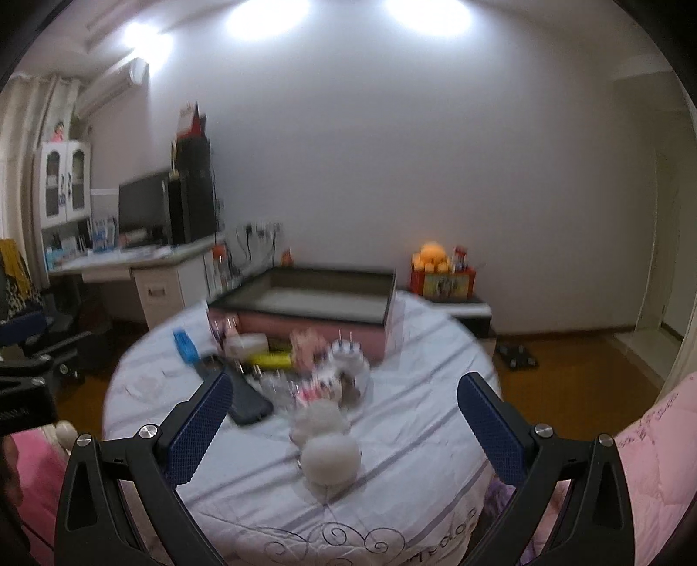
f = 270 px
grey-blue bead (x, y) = No grey-blue bead visible.
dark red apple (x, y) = Not in this picture.
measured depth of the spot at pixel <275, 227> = 146.4 centimeters.
